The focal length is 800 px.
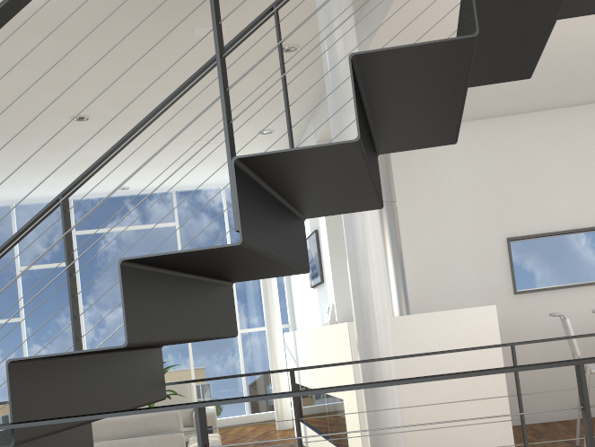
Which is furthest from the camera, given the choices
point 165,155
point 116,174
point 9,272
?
point 9,272

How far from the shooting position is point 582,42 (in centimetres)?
430

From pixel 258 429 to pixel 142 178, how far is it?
2533mm

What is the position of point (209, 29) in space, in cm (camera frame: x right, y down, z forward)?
(-44, -98, 414)

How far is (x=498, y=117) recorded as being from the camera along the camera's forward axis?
5.73 metres

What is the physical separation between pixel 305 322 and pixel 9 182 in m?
2.86

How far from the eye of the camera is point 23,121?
5.35 metres

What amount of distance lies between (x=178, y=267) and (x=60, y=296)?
6.47 metres

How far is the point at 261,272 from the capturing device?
7.21 feet

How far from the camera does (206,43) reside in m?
4.33

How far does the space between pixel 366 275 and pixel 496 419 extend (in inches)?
48.7

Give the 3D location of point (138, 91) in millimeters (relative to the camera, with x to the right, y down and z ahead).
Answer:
(-967, -805, 4985)

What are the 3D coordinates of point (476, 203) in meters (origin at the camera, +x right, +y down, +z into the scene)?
(1.28, -0.15, 5.67)

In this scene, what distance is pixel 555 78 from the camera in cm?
492

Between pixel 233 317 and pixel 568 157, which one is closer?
pixel 233 317

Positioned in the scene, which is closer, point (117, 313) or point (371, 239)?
point (371, 239)

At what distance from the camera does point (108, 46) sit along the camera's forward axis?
423 centimetres

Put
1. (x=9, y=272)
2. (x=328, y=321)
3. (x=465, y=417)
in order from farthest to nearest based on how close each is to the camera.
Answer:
(x=9, y=272)
(x=328, y=321)
(x=465, y=417)

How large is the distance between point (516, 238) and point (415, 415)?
89.7 inches

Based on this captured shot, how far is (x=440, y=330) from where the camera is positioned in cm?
379

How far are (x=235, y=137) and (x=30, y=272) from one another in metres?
2.89

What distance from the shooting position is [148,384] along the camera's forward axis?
231 centimetres

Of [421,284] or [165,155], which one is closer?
[421,284]
